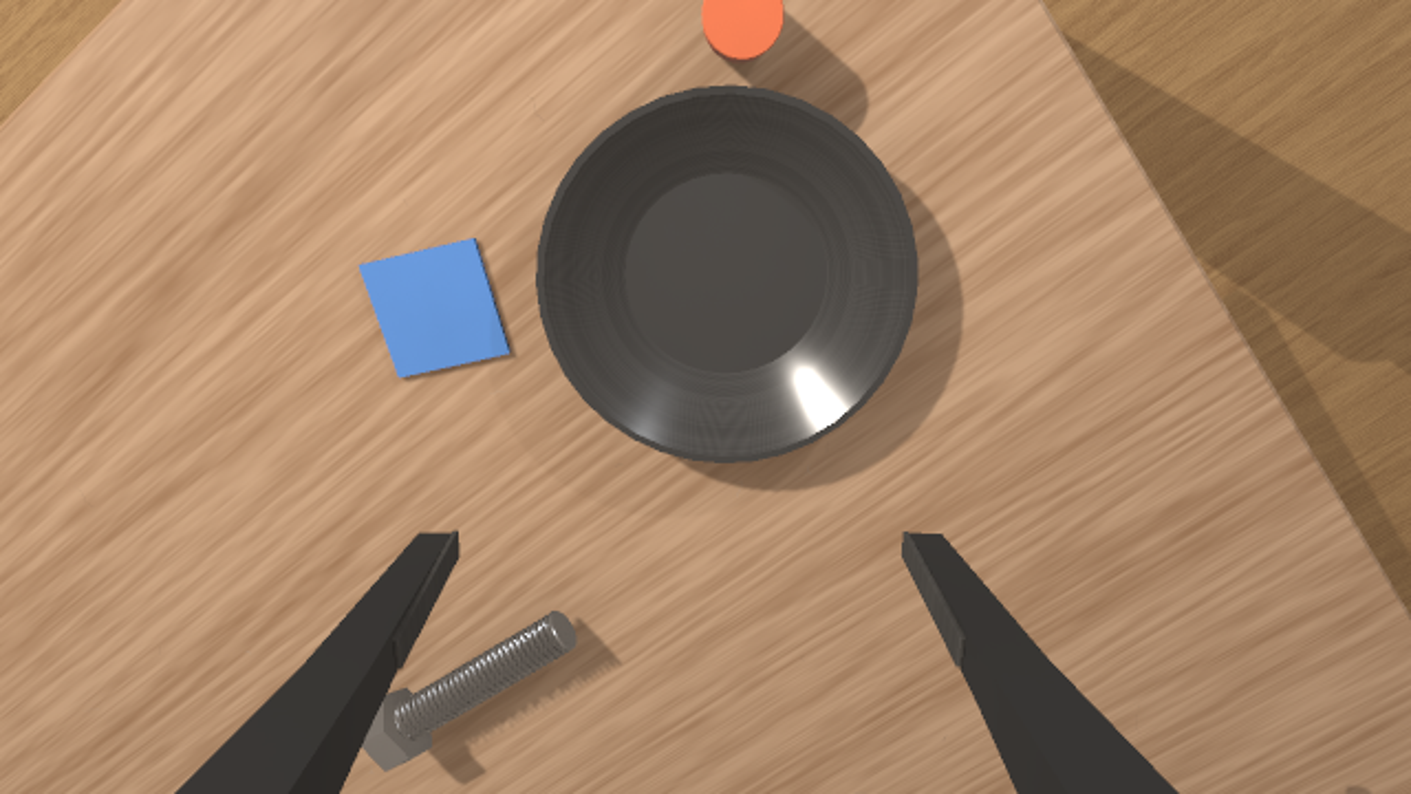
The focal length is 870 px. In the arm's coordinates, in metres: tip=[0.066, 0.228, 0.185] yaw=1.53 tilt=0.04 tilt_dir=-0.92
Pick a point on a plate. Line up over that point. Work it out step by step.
Plate: at (726, 274)
Going straight down, the gripper lands at: (701, 280)
Gap right in the image ≈ 0.010 m
Gap up in the image ≈ 0.002 m
Image right, in the arm's axes = (cos(yaw), sin(yaw)) = (cos(1.53), sin(1.53)) = (0.041, 0.999)
Image up, in the arm's axes = (-sin(yaw), cos(yaw)) = (-0.999, 0.041)
Move = gap right × image right + gap up × image up = 0.010 × (0.041, 0.999) + 0.002 × (-0.999, 0.041) = (-0.002, 0.010) m
New position = tip + move = (0.066, 0.228) + (-0.002, 0.010) = (0.064, 0.238) m
Length of the move = √((-0.002)² + 0.010²) = 0.010 m
Lined up before the move (within 0.02 m)? 0.010 < 0.02, so yes
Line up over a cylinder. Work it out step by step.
Cylinder: at (741, 27)
Going straight down, the gripper lands at: (701, 280)
Gap right in the image ≈ 0.012 m
Gap up in the image ≈ 0.093 m
Image right, in the arm's axes = (cos(yaw), sin(yaw)) = (cos(1.53), sin(1.53)) = (0.041, 0.999)
Image up, in the arm's axes = (-sin(yaw), cos(yaw)) = (-0.999, 0.041)
Move = gap right × image right + gap up × image up = 0.012 × (0.041, 0.999) + 0.093 × (-0.999, 0.041) = (-0.092, 0.016) m
New position = tip + move = (0.066, 0.228) + (-0.092, 0.016) = (-0.026, 0.244) m
Length of the move = √((-0.092)² + 0.016²) = 0.093 m
Lined up before the move (within 0.02 m)? 0.093 ≥ 0.02, so no
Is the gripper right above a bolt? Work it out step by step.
Bolt: at (461, 691)
Going straight down, the gripper lands at: (701, 280)
Gap right in the image ≈ -0.106 m
Gap up in the image ≈ -0.186 m
Image right, in the arm's axes = (cos(yaw), sin(yaw)) = (cos(1.53), sin(1.53)) = (0.041, 0.999)
Image up, in the arm's axes = (-sin(yaw), cos(yaw)) = (-0.999, 0.041)
Move = gap right × image right + gap up × image up = -0.106 × (0.041, 0.999) + (-0.186) × (-0.999, 0.041) = (0.181, -0.114) m
New position = tip + move = (0.066, 0.228) + (0.181, -0.114) = (0.247, 0.114) m
Length of the move = √(0.181² + (-0.114)²) = 0.214 m
Lined up (within 0.02 m)? 0.214 ≥ 0.02, so no
